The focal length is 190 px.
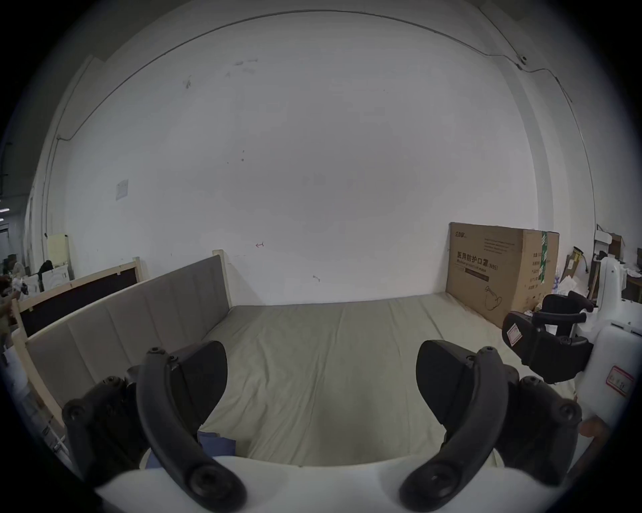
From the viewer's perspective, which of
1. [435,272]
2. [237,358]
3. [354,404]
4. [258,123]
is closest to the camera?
[354,404]

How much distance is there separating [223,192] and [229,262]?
0.447m

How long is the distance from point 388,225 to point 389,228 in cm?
2.3

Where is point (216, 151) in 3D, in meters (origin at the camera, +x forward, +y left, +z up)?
(0.990, 0.684, 0.693)

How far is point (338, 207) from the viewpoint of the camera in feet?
3.534

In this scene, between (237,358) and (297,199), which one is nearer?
(237,358)

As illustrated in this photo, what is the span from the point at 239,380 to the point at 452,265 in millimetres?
1363

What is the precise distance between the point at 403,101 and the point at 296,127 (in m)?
0.768

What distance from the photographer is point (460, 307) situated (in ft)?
2.984

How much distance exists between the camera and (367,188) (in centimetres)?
105.8

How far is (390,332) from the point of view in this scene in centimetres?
78.1

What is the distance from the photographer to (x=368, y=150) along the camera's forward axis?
1013 mm

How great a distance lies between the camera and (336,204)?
1074 millimetres

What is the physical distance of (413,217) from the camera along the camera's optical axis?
1.093 meters

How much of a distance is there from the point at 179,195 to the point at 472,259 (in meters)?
1.932

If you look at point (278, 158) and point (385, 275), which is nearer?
point (278, 158)

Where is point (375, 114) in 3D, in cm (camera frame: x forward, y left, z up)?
(96.3, -34.3, 91.8)

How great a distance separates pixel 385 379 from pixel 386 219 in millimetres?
873

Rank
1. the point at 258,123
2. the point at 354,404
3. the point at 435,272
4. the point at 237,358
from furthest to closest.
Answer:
the point at 435,272 → the point at 258,123 → the point at 237,358 → the point at 354,404

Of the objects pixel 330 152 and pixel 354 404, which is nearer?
pixel 354 404

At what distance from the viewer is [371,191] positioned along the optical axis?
1062 mm

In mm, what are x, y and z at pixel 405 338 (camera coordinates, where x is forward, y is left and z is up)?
(718, -361, -350)

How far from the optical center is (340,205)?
107.6 cm
